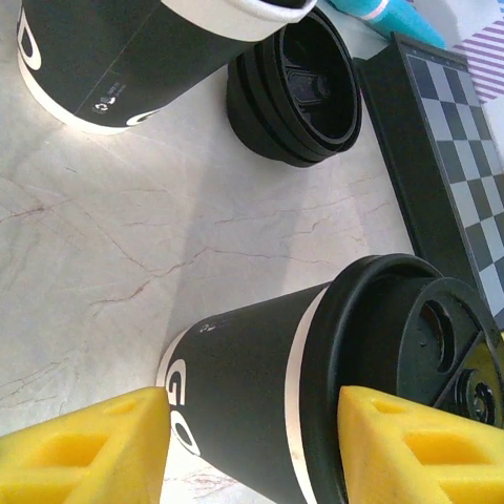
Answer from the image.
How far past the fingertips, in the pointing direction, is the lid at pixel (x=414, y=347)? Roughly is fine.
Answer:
Something like 9 millimeters.
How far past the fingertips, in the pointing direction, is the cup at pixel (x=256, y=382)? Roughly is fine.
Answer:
Something like 18 millimeters.
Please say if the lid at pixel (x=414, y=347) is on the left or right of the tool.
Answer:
Easy: right.
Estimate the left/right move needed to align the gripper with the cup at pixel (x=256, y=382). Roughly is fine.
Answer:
Probably 1 millimeter right.
